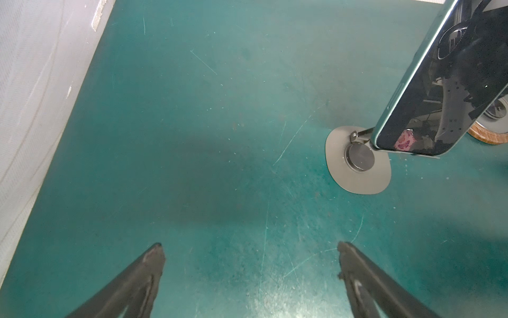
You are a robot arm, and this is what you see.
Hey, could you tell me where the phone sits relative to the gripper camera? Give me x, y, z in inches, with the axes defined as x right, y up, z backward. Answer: (5.7, 1.9, -5.0)
